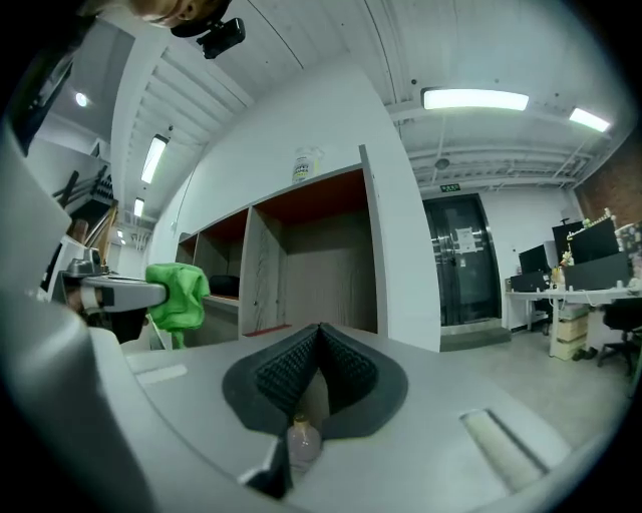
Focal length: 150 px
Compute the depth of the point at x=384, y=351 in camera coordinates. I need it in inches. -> 2.7 in
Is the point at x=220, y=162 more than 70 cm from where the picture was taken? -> yes
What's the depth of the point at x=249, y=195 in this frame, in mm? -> 564 mm
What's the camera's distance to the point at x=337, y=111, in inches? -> 18.1 in
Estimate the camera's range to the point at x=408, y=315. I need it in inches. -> 9.7 in
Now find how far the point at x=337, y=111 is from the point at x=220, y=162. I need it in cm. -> 92.3 cm
